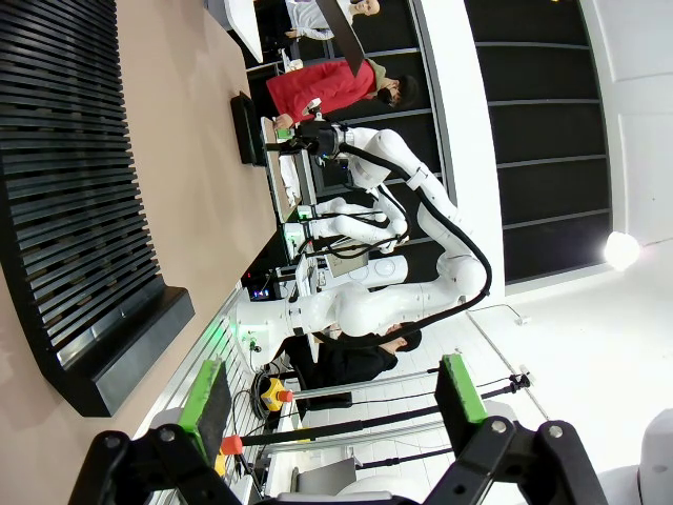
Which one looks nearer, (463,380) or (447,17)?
(463,380)

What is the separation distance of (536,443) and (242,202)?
791 millimetres

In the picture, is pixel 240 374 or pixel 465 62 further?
pixel 465 62

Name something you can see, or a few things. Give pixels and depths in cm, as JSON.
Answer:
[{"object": "rack", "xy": [63, 189], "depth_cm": 21.4}]

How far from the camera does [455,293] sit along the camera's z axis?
100.4cm

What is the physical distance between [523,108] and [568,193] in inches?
57.46

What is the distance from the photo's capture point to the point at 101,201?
26.1 cm

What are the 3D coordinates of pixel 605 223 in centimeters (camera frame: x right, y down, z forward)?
(434.4, -55.9, 506.8)

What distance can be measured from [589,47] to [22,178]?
636.6 cm

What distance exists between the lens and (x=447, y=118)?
4477 millimetres

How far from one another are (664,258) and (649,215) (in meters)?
0.658

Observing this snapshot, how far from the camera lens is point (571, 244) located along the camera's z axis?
5.186m

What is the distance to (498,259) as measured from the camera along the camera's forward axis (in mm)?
5099

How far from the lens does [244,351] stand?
40.77 inches

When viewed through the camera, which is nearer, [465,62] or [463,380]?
[463,380]

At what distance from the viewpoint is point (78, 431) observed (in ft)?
0.673

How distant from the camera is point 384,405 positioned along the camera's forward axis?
11.390ft

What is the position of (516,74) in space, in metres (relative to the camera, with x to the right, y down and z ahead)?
(2.452, -2.496, 4.353)
